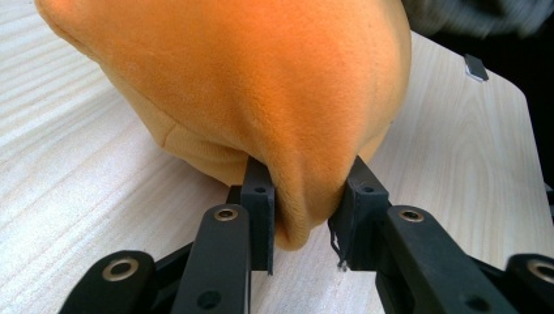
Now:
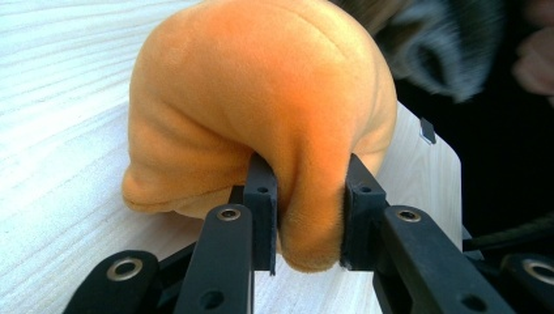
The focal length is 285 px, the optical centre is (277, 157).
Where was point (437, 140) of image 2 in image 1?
[489, 76]
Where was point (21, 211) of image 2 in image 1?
[23, 213]
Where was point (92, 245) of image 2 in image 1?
[99, 239]
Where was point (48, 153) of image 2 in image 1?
[47, 153]
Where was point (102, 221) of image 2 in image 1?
[108, 214]
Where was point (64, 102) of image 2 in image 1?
[60, 101]
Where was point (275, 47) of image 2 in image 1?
out of view
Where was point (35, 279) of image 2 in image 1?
[42, 281]
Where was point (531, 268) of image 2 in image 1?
on the gripper
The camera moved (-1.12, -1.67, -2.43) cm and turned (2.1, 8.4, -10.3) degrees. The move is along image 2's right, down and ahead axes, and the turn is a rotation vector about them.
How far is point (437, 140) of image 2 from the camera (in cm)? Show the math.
Match in image 1: (489, 76)
Lens distortion: small
With the camera's turn undone = (489, 76) rotated by (-2.1, -8.4, 10.3) degrees = (438, 126)
Parallax in y = 126 - 140 = -14 px
Pixels from centre = 126 - 157 = -31 px
Depth = (focal length × move down - pixels from centre × move ahead) / parallax = (285 × (-1.67) - (-31) × (-2.43)) / (-14) = (-475.95 - 75.33) / (-14) = -551.28 / (-14) = 39.4 cm
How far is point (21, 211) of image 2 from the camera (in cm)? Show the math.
Match in image 1: (23, 213)
Lens distortion: small
With the camera's turn undone = (23, 213) rotated by (-2.1, -8.4, 10.3) degrees = (-74, 175)
Parallax in x = -74 - 21 = -95 px
Pixels from centre = -74 - 277 = -351 px
Depth = (focal length × move right - pixels from centre × move ahead) / parallax = (285 × (-1.12) - (-351) × (-2.43)) / (-95) = (-319.2 - 852.93) / (-95) = -1172.13 / (-95) = 12.3 cm
